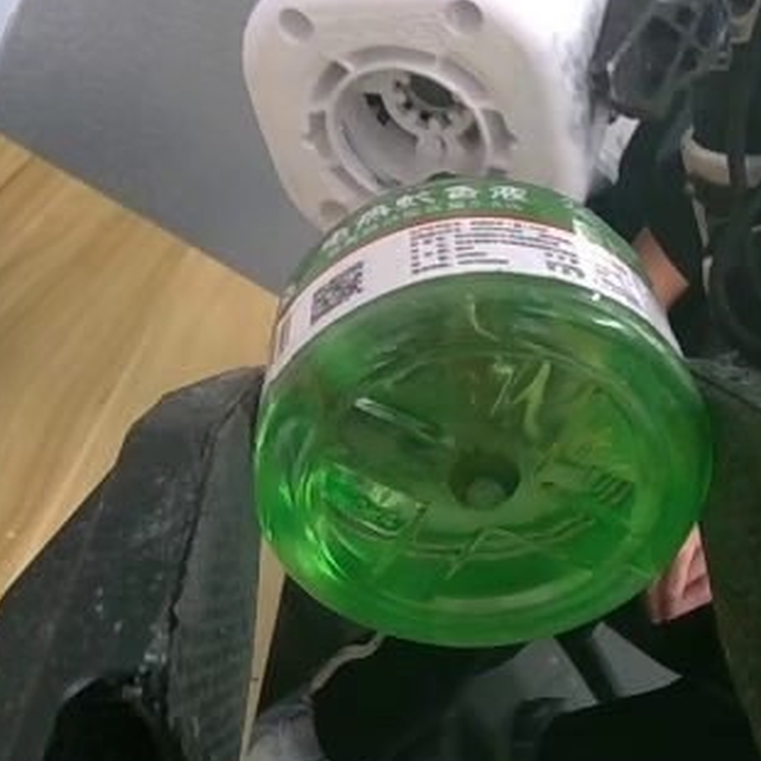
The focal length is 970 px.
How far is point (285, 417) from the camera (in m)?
0.094
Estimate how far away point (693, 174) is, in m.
0.334
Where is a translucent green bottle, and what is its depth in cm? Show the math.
Position in the image: (485, 446)
Opposite edges: (482, 182), (482, 644)
Span in the image = 644 - 182 = 462 px
Actual span ~ 4.8 cm
Depth = focal length * actual span / span in the image = 970 * 4.8 / 462 = 10.1 cm
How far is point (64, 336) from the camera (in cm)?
44.3
